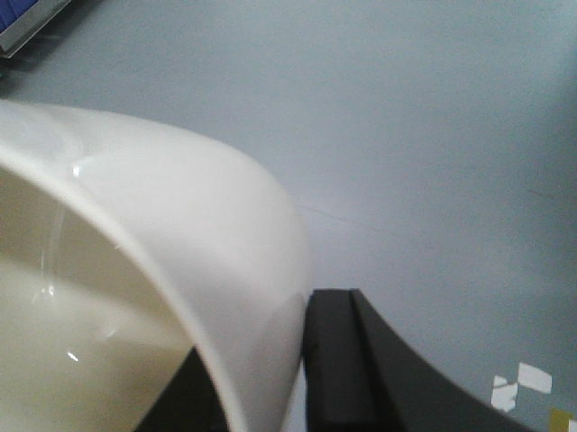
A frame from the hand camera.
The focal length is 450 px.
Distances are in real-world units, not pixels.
Distance from the point at [401, 103] to the point at [385, 267]? Roughly is fine. Use a full sentence.
The estimated distance from the point at [401, 103] to the point at [385, 267] is 0.7 m.
Is the point at [493, 150] nearer the camera than the point at [183, 409] is? Reply YES or NO.
NO
distance from camera to the point at [370, 113]? Roughly is fine. Use a full sentence.
Judging by eye, the point at [370, 113] is 1.6 m from the camera.
